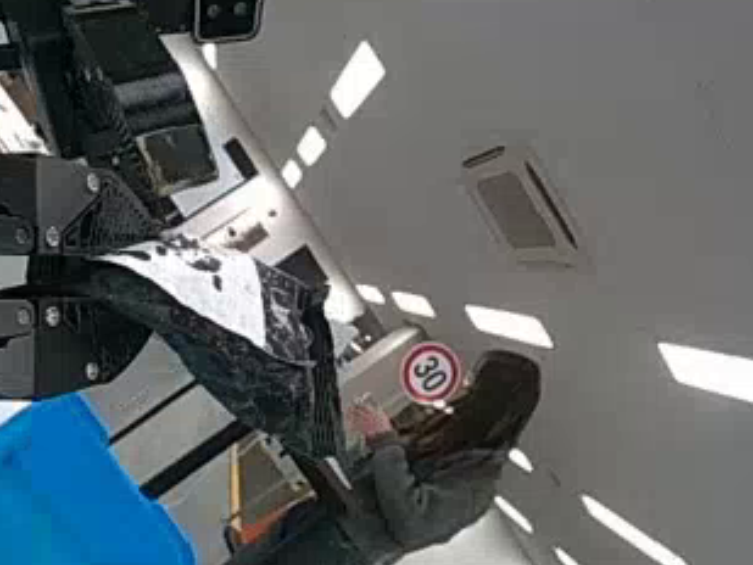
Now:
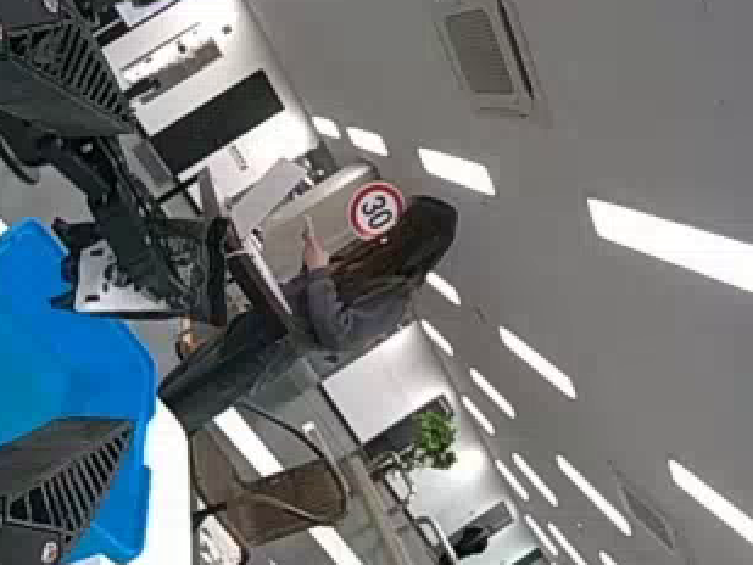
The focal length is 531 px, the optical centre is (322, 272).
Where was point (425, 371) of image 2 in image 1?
[501, 554]
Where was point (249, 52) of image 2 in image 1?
[293, 232]
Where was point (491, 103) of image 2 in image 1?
[533, 256]
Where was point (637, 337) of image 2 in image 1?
out of view
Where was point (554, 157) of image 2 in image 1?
[610, 303]
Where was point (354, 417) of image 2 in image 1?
out of view
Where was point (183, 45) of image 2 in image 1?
[233, 229]
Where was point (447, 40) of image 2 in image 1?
[480, 202]
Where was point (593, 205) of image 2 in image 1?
[664, 350]
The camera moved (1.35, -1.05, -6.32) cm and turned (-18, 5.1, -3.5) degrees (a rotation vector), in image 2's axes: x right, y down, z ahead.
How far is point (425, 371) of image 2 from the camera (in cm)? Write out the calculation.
In image 1: (501, 554)
Lens distortion: small
With the camera's turn undone = (501, 554) rotated by (18, -5.1, 3.5) degrees = (423, 369)
Shift in x = 423 − 425 = -2 px, too small to triangulate
Estimated depth ≈ 1006.8 cm
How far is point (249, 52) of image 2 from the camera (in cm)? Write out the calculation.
In image 1: (293, 232)
Lens distortion: small
With the camera's turn undone = (293, 232) rotated by (18, -5.1, 3.5) degrees = (249, 49)
Shift in y = 49 − 52 = -3 px, too small to triangulate
Estimated depth ≈ 757.1 cm
